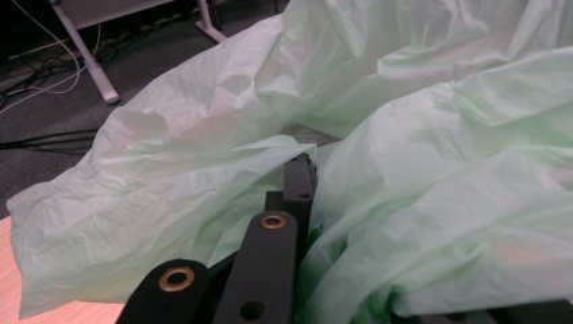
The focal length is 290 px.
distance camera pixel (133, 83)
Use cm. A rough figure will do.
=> It's 168 centimetres away.
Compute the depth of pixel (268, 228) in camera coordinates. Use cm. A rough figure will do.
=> Around 7 centimetres.
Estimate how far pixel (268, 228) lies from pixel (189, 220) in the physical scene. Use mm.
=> Somewhere around 68 millimetres.
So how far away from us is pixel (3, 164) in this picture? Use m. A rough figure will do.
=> Around 1.29 metres.
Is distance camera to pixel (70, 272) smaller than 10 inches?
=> Yes.
